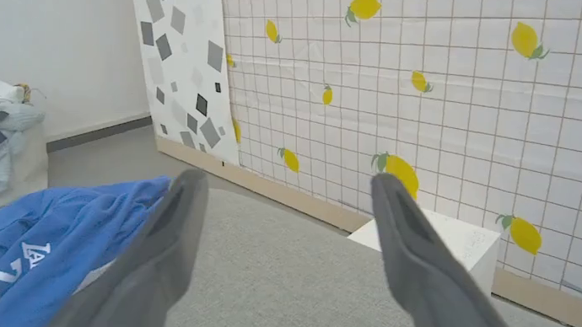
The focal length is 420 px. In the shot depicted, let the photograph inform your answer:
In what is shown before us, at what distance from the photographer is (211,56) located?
1.251 meters

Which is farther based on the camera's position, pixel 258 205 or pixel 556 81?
pixel 556 81

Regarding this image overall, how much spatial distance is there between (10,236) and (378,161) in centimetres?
74.7

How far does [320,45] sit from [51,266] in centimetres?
77.5

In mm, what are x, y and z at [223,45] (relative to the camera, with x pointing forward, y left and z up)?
(1194, 198, 347)

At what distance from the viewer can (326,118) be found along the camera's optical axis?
39.97 inches

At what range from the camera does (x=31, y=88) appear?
1.661 metres

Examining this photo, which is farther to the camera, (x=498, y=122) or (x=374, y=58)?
(x=374, y=58)

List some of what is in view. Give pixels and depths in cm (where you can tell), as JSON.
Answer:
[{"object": "garment", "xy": [13, 272], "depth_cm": 31.3}, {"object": "lemon-patterned tiled panel", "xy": [536, 120], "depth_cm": 69.9}, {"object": "small white block", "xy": [452, 242]}]

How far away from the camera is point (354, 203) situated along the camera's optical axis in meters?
1.044

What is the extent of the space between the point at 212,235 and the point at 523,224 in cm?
60.7

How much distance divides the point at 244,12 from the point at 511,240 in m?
0.823

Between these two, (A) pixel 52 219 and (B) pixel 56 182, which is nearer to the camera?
(A) pixel 52 219

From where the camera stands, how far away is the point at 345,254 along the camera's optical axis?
39.4 cm

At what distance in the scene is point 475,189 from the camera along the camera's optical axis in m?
0.810

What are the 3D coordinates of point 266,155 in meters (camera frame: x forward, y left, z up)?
(1.225, 0.073, 0.024)

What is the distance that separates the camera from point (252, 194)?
1.316 m

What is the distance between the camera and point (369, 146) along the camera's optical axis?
95.4cm
